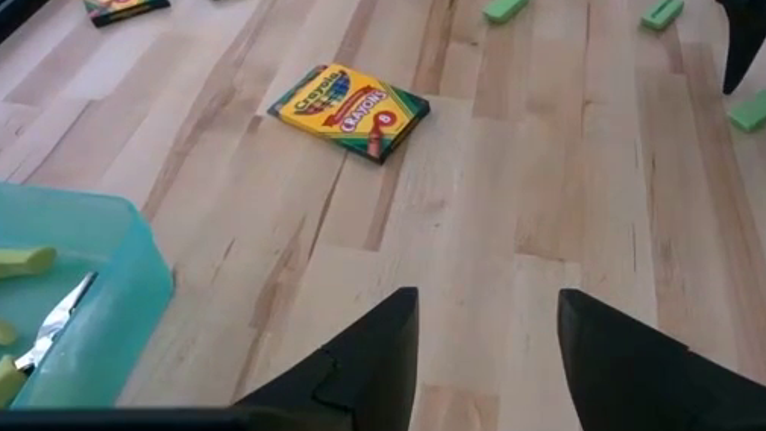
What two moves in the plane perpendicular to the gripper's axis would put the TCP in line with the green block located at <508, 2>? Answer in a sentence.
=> The sideways and vertical offset from the gripper's axis to the green block located at <508, 2> is 5.0 centimeters to the right and 9.3 centimeters up.
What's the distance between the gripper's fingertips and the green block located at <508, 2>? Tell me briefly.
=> My estimate: 43.1 centimeters.
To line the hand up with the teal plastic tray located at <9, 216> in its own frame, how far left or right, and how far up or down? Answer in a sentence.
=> Aligning the claw with the teal plastic tray located at <9, 216> in the gripper frame takes 27.4 centimeters to the left and 4.2 centimeters down.
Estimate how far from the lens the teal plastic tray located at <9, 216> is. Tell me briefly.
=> Roughly 29.4 centimeters from the viewpoint.
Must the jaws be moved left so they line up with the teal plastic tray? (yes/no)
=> Yes
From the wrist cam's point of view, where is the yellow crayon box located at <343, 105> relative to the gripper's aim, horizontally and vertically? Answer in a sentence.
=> The move is 9.1 centimeters to the left and 0.9 centimeters up.
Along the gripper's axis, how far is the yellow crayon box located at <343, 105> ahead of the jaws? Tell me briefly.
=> 29.8 centimeters or so.
